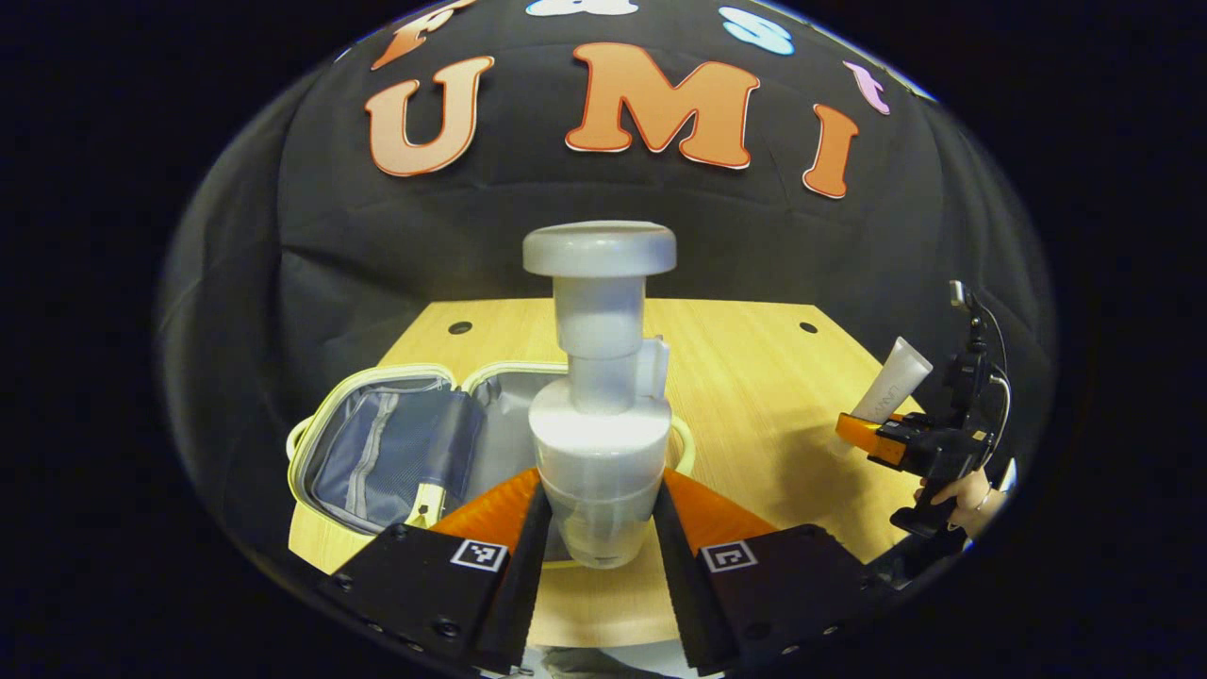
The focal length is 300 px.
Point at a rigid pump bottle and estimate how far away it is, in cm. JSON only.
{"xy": [601, 411], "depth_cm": 9.1}
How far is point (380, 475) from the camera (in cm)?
26.6
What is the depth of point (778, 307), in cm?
78.4
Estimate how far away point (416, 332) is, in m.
0.608
